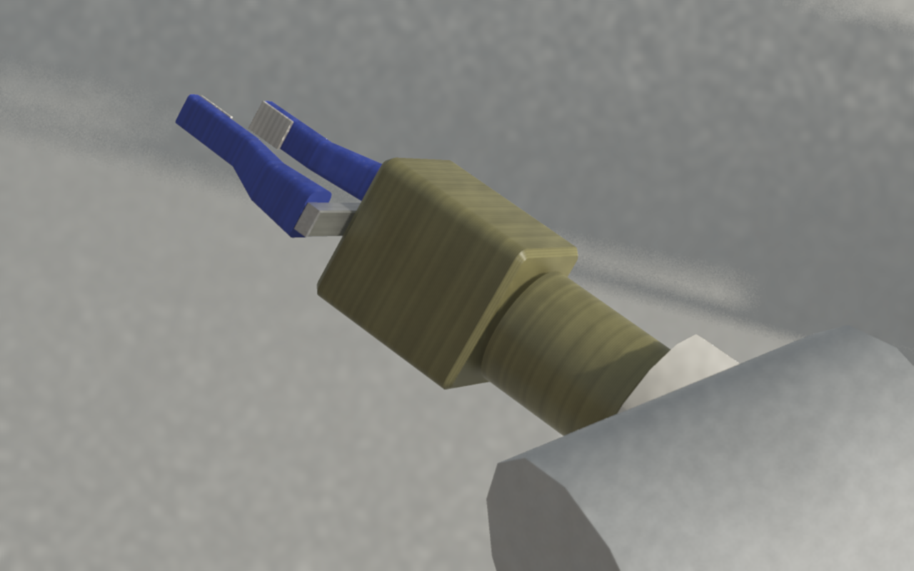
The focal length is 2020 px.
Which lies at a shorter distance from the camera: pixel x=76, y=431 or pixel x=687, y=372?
pixel x=687, y=372
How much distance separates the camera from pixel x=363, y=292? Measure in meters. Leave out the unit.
0.670
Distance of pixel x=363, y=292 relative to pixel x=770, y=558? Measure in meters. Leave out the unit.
0.270
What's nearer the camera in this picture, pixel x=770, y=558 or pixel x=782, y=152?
pixel x=770, y=558
